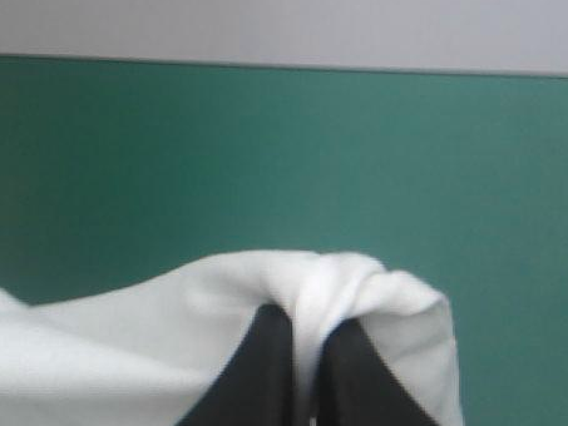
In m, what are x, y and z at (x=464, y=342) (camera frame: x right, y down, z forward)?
(0.104, 0.075, 0.360)

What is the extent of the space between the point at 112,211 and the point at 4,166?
0.09m

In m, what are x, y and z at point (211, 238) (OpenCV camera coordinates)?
(-0.047, 0.016, 0.400)

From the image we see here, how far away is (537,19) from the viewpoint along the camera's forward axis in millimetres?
456

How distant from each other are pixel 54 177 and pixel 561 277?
1.095 feet

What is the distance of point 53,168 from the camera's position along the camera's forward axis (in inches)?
17.02

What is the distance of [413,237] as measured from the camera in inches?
15.32

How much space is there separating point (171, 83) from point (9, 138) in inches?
4.72

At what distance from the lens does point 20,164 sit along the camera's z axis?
0.44 metres

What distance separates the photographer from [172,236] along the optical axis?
0.40 meters

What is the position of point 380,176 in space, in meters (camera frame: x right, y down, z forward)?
(0.064, -0.025, 0.409)

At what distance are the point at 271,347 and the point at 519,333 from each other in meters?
0.30

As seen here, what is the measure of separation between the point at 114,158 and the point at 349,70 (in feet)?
0.59

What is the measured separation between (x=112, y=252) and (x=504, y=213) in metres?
0.25

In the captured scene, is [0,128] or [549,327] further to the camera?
[0,128]

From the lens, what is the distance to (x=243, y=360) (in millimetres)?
96

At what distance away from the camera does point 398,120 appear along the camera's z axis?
1.397 ft

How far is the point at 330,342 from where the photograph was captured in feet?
0.34

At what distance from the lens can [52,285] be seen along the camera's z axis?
39.6 centimetres
